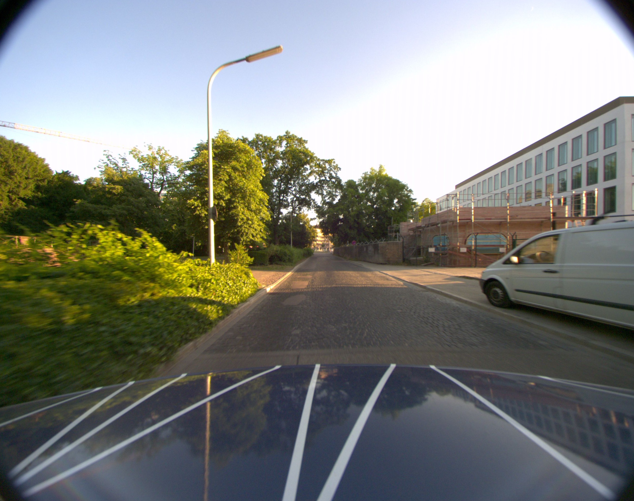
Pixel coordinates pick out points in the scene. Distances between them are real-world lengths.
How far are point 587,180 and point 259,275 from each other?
138 feet

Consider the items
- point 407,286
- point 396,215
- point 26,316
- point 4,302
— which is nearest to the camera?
point 26,316

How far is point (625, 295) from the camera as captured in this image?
10.5 ft

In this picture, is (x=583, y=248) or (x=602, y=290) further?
(x=583, y=248)

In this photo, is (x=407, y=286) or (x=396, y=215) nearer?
(x=407, y=286)

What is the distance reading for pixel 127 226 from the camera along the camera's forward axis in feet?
89.5

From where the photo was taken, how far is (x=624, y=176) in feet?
80.6

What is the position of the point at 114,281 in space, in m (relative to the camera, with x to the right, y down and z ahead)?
(-3.94, 0.55, 4.29)

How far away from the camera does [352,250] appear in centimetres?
3445

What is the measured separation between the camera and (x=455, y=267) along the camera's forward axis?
701 inches

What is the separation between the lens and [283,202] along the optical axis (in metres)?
35.4

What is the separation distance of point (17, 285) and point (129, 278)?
151 cm

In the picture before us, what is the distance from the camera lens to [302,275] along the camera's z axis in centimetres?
1521

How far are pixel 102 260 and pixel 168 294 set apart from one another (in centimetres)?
145

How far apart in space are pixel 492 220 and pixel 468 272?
6566mm

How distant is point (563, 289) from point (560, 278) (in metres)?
0.20

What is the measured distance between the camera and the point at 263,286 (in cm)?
1061

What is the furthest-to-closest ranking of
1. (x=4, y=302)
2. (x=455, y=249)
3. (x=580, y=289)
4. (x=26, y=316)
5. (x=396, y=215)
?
(x=396, y=215) > (x=455, y=249) > (x=580, y=289) > (x=4, y=302) > (x=26, y=316)

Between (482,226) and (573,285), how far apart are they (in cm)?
1650

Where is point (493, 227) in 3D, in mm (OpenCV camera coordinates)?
(13841, -1986, 17616)

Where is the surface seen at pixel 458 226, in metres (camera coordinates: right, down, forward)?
(11.06, -2.08, 17.55)

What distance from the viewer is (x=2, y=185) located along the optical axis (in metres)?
25.5

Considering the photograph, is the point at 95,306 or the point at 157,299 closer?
the point at 95,306
